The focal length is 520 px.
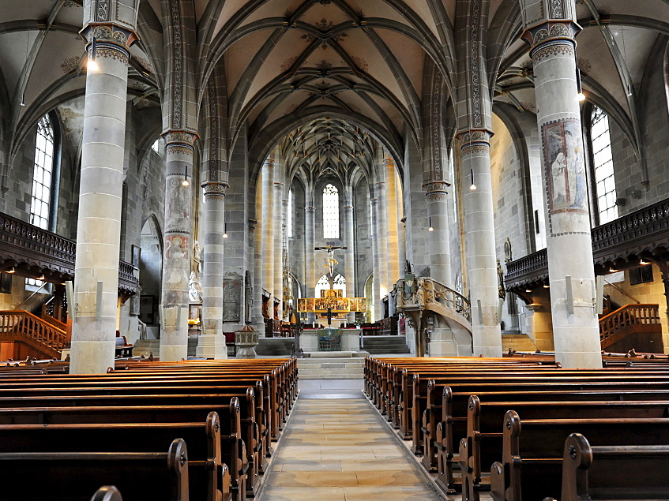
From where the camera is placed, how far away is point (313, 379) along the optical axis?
1548 centimetres

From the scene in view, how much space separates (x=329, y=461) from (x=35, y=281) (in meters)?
19.4

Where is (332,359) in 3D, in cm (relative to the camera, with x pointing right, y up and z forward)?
(-6, -372, 1779)

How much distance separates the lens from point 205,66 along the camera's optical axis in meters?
15.7

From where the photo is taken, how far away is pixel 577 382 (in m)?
4.85

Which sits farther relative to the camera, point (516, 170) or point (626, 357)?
point (516, 170)

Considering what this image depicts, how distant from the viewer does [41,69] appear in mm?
18845

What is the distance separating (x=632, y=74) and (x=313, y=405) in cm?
1628

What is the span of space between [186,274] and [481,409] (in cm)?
1139

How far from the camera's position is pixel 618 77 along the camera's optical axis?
18509 mm

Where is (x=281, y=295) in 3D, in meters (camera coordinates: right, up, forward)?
(-3.57, -3.03, 35.07)

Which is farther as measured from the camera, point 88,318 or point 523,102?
point 523,102

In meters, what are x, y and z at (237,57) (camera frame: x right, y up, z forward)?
(-3.84, 7.64, 20.50)

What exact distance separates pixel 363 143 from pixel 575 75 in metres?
27.5

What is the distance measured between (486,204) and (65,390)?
12.4 metres

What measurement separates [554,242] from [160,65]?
1276 cm

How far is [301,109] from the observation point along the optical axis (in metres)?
26.9

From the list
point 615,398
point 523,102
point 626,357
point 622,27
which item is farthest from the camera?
point 523,102

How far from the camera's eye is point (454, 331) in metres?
17.6

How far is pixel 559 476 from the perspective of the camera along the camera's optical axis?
10.9 ft

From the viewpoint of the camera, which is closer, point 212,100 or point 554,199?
point 554,199

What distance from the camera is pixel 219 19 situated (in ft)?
52.9

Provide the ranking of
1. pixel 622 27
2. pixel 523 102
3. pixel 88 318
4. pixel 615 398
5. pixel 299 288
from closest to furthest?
pixel 615 398 → pixel 88 318 → pixel 622 27 → pixel 523 102 → pixel 299 288
